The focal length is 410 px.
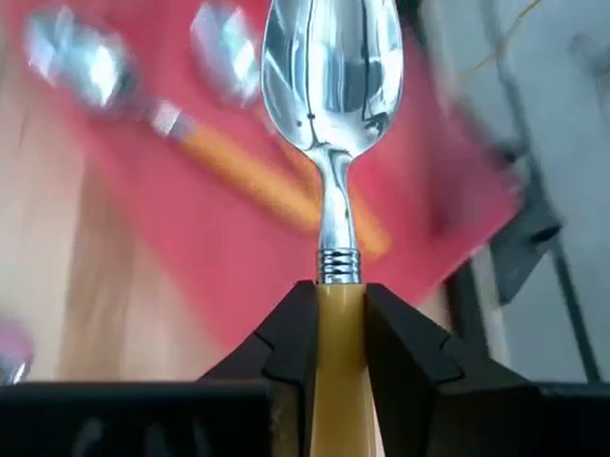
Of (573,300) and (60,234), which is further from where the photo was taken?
(573,300)

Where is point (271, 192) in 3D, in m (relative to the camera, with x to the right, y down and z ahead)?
(-0.020, -0.022, 0.250)

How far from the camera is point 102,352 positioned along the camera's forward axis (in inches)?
7.78

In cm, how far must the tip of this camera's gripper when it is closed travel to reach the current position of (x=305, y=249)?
14.7

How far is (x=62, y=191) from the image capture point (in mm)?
211

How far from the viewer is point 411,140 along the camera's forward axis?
28.0cm

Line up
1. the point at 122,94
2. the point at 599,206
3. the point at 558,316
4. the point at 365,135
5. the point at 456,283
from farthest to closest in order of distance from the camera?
the point at 599,206 → the point at 558,316 → the point at 456,283 → the point at 122,94 → the point at 365,135

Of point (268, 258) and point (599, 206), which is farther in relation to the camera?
point (599, 206)

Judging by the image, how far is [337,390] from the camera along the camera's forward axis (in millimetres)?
90

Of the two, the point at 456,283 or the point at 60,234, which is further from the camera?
the point at 456,283

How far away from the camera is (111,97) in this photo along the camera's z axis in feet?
0.721

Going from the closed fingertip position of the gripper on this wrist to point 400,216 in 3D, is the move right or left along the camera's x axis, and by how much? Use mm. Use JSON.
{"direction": "right", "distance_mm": 58}

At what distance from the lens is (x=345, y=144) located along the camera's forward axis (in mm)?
105

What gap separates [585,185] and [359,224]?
1829 mm

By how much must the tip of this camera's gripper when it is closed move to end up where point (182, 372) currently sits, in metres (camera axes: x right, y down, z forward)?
(-0.072, 0.054, 0.099)

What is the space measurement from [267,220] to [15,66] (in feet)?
0.529

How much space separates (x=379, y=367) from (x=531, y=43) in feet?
7.563

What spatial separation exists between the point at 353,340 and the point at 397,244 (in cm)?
19.6

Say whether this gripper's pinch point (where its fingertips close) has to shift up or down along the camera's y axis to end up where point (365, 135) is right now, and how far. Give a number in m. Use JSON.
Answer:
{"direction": "up", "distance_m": 0.043}

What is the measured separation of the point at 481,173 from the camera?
0.835 ft

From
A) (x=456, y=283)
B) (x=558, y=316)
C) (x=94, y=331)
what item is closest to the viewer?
(x=94, y=331)

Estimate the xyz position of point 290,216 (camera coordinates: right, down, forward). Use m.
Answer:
(-0.009, -0.007, 0.253)

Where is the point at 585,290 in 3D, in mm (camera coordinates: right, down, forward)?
(1039, 228, 1520)

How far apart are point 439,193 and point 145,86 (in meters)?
0.199

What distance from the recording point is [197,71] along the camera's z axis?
26.3cm

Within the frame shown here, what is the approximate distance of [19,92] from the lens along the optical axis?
8.57 inches

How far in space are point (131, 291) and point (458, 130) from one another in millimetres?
212
